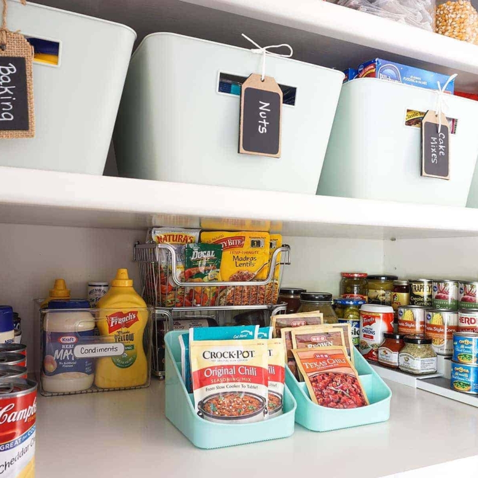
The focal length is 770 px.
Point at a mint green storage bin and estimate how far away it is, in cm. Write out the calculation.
Pixel: (210, 429)
Edges: (166, 385), (284, 437)
Apparent size = √((284 - 166)² + (437 - 385)²) = 129 px
Physical size ≈ 17.3 cm
Distance = focal length · physical size / apparent size = 770 · 17.3 / 129 = 103.3 cm
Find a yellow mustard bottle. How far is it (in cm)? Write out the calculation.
Pixel: (123, 332)
Edges: (122, 386), (123, 269)
Apparent size = √((123 - 122)² + (386 - 269)²) = 117 px
Physical size ≈ 19.0 cm
Distance = focal length · physical size / apparent size = 770 · 19.0 / 117 = 125.0 cm
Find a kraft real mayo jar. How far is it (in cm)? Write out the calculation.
Pixel: (63, 344)
Edges: (65, 391), (68, 300)
Apparent size = √((68 - 65)² + (391 - 300)²) = 91 px
Physical size ≈ 14.2 cm
Distance = focal length · physical size / apparent size = 770 · 14.2 / 91 = 120.2 cm
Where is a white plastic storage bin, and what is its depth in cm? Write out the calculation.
Pixel: (209, 117)
Edges: (120, 106), (329, 130)
Apparent size = √((329 - 120)² + (130 - 106)²) = 210 px
Physical size ≈ 27.5 cm
Distance = focal length · physical size / apparent size = 770 · 27.5 / 210 = 100.8 cm
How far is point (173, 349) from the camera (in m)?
1.15
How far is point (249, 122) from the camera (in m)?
1.01
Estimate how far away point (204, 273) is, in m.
1.34
